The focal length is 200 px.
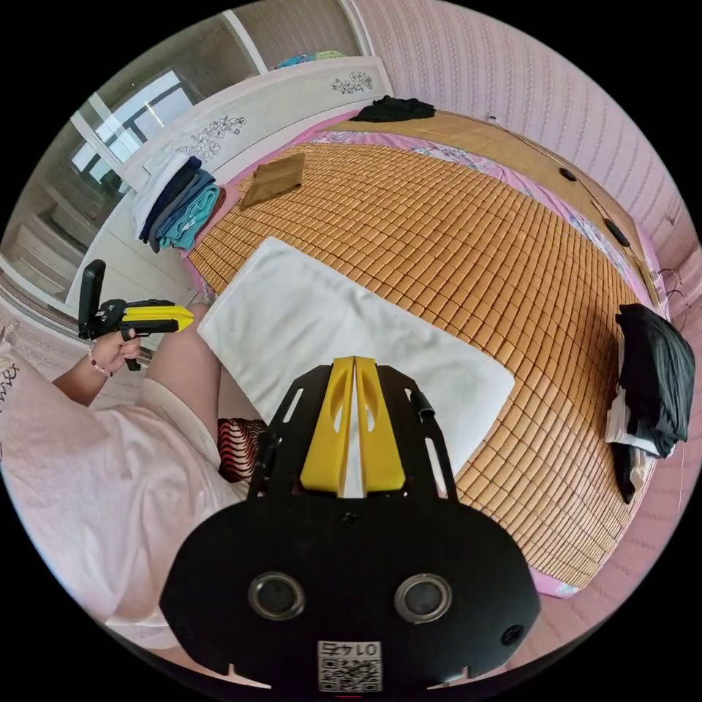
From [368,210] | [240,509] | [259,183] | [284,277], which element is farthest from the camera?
[259,183]

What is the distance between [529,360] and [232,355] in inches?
18.68

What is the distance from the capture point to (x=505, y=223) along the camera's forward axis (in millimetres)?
320

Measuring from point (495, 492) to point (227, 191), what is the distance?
1012 millimetres

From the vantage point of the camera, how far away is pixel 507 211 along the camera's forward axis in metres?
0.329

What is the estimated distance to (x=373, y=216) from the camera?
15.45 inches

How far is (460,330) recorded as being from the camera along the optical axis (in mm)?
283

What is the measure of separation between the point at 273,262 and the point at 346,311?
0.174 metres

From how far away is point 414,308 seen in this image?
31.2 cm

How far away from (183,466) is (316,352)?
0.835 feet

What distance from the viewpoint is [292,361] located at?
11.25 inches

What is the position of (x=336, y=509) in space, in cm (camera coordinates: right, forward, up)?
(-0.4, 4.6, -4.0)

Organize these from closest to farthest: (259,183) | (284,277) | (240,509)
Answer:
(240,509) < (284,277) < (259,183)

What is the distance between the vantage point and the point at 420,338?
0.824 ft

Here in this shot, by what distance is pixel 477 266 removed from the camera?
0.304 m

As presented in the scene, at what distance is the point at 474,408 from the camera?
230 millimetres

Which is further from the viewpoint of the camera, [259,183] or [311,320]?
[259,183]

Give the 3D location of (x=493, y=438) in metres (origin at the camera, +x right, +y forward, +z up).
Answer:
(0.192, 0.226, -0.110)

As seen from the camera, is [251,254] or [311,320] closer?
[311,320]

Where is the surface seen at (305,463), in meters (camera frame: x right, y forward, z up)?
(-0.016, 0.063, -0.036)

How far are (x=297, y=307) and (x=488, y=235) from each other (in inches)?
15.73

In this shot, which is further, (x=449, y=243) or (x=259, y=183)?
(x=259, y=183)

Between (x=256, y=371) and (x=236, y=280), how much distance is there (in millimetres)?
181
